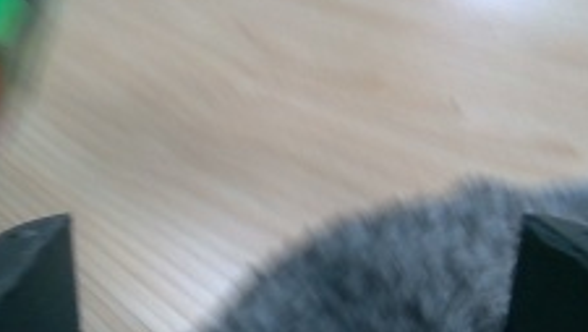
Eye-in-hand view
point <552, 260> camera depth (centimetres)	8.7
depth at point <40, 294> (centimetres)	7.4
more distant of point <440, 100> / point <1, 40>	point <440, 100>
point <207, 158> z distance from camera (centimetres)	25.4
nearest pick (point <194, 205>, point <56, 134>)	point <194, 205>
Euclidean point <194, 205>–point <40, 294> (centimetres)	16.0
